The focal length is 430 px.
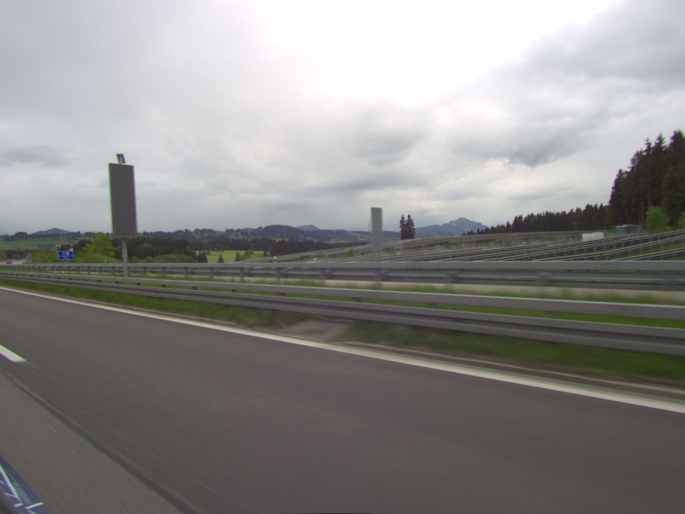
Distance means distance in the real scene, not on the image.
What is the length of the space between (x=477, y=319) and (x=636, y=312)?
6.70 feet

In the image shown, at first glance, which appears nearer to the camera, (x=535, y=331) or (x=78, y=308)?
(x=535, y=331)

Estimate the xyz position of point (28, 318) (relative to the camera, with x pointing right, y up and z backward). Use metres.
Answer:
(-9.03, -1.71, -12.22)

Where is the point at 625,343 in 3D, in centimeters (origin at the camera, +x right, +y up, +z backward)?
(345, -103, -525)

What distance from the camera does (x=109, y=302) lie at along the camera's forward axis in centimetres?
1547

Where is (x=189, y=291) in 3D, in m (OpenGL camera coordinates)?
(-4.41, -0.97, -12.25)

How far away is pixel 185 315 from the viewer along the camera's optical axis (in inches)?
453

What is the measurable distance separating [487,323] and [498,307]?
0.84 meters

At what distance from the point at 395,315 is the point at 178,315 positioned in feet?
22.6

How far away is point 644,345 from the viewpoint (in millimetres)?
5119

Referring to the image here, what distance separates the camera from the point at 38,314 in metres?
13.2

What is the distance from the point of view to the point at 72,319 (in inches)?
460

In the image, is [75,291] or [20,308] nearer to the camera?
[20,308]

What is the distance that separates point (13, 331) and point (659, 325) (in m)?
11.8

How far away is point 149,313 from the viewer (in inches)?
504

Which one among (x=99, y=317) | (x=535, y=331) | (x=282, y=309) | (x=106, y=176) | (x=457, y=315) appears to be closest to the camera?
(x=535, y=331)

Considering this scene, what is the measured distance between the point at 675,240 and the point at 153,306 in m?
66.6

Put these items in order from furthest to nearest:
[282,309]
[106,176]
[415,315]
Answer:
[106,176] > [282,309] > [415,315]

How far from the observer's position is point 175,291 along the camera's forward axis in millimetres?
12821

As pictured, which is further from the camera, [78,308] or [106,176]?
[106,176]

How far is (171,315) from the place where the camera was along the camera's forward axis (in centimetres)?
1197

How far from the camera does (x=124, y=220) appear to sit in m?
19.0

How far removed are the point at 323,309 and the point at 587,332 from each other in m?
4.82
